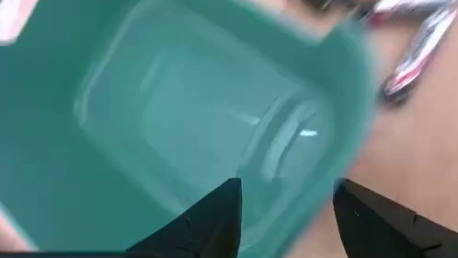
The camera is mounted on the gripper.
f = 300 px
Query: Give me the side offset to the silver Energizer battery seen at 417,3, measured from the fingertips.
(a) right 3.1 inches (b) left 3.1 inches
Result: (a)
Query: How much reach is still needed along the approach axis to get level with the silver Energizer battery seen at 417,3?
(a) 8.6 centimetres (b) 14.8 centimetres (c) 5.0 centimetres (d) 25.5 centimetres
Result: (a)
